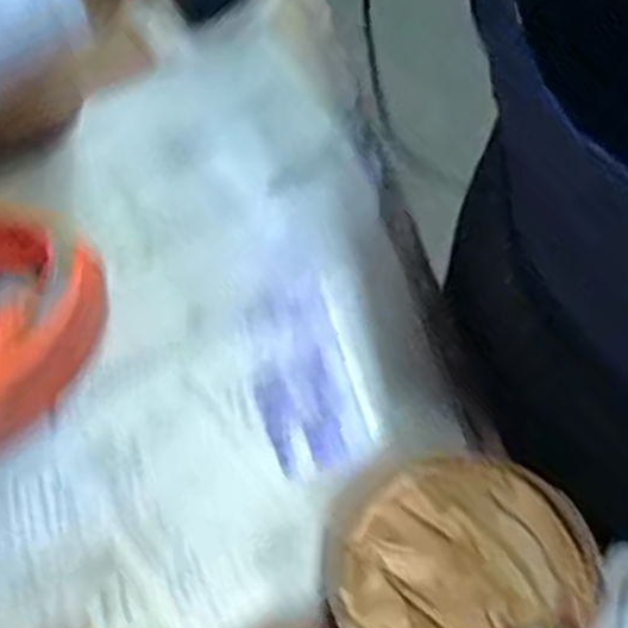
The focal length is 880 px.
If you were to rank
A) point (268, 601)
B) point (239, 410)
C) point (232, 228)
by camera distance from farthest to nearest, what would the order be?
point (232, 228), point (239, 410), point (268, 601)

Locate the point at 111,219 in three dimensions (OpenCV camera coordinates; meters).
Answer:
(-0.135, -0.063, 0.583)

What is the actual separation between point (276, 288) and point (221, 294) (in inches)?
1.39

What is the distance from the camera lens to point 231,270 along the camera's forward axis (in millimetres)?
572

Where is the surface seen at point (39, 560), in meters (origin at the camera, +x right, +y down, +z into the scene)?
(-0.156, 0.140, 0.503)

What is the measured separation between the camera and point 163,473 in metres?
0.518

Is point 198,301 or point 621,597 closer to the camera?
point 621,597

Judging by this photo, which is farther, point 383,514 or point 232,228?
point 232,228

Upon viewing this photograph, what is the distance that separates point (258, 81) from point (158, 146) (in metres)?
0.093

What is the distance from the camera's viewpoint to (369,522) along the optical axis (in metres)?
0.356

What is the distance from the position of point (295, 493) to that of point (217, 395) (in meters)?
0.078

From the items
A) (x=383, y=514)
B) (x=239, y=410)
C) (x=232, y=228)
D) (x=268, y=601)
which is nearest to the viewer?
(x=383, y=514)

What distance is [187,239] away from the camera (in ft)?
1.910

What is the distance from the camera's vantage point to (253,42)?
2.160 feet

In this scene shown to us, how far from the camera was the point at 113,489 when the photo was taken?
0.516 metres

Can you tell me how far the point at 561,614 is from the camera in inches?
15.00

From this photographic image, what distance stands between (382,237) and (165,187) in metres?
0.152

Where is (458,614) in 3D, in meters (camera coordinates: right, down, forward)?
(0.061, 0.128, 0.378)

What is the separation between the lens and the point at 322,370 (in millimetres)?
540

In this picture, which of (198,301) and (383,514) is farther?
(198,301)

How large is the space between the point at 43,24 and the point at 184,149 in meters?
0.140

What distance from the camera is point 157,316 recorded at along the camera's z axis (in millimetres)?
556

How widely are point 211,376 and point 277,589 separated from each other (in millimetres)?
135
